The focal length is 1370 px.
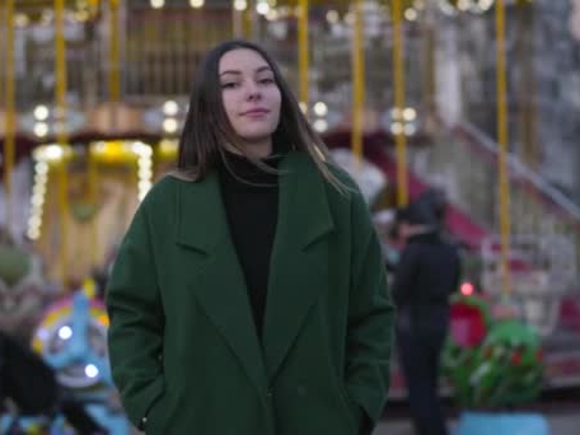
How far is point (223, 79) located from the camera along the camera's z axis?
3.22 meters

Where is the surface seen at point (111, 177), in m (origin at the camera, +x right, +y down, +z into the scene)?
(-2.18, -0.49, 16.73)

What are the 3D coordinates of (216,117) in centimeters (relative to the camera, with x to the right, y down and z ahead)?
(-17, -23, 322)

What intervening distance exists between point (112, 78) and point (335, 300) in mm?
12212

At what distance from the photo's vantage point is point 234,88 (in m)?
3.20

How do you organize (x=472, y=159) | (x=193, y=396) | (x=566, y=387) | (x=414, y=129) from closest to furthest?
(x=193, y=396) < (x=566, y=387) < (x=414, y=129) < (x=472, y=159)

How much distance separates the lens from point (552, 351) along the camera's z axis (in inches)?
476

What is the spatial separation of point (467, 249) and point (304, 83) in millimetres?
2415

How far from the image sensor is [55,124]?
15.0 meters

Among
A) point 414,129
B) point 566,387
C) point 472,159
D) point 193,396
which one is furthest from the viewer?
point 472,159

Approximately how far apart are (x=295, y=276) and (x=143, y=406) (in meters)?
0.45

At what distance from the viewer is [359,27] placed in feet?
44.6

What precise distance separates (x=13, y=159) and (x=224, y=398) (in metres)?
14.7

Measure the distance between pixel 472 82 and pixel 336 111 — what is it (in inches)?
916

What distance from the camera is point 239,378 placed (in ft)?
9.87

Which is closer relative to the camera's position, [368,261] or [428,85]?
[368,261]

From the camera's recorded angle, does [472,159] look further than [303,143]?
Yes

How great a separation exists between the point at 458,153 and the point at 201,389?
15.6 m

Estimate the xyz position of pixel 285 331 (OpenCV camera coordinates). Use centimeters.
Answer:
(-1, 25, 302)

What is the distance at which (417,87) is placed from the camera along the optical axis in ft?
52.6

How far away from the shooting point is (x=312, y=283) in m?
3.06

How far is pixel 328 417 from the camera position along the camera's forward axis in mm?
3033

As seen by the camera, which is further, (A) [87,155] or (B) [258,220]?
(A) [87,155]
